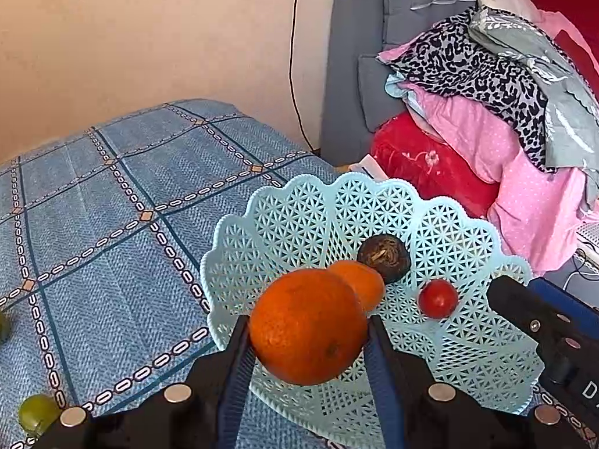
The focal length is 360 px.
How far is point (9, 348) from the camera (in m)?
0.190
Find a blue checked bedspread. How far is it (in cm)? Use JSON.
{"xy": [89, 234], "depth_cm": 27.8}
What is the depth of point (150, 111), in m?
0.481
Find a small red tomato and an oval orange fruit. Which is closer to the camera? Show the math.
Small red tomato: pixel (438, 297), depth ~ 23.2 cm
Oval orange fruit: pixel (309, 329), depth ~ 10.0 cm
Comparison: 10.0 < 23.2
Answer: oval orange fruit
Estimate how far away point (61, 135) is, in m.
0.892
